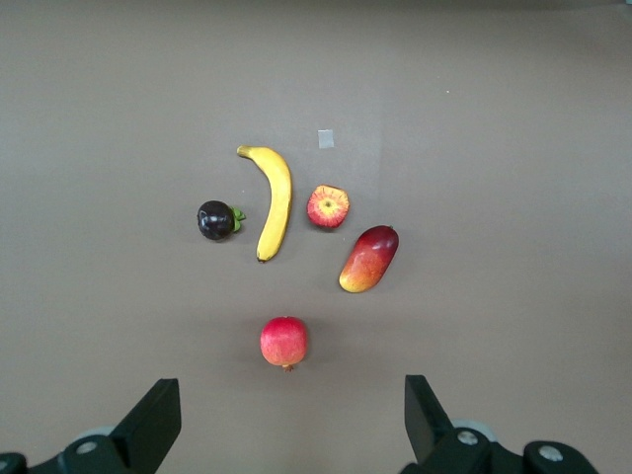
Determine the 3D coordinates of the banana in the camera frame, defined as x right, y down, z forward, and express them in centimeters.

[-8.2, -13.2, 60.8]

